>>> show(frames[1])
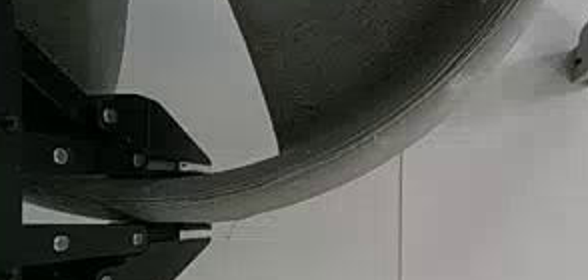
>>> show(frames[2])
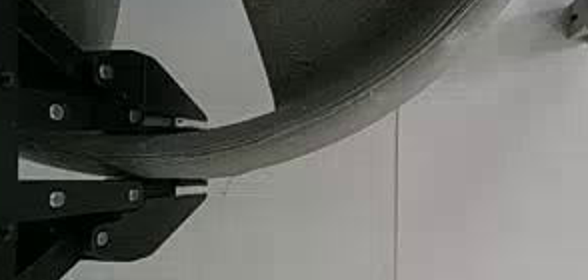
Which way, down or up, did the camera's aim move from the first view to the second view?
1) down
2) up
1
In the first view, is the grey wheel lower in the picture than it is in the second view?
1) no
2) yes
2
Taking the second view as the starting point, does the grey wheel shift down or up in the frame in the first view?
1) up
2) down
2
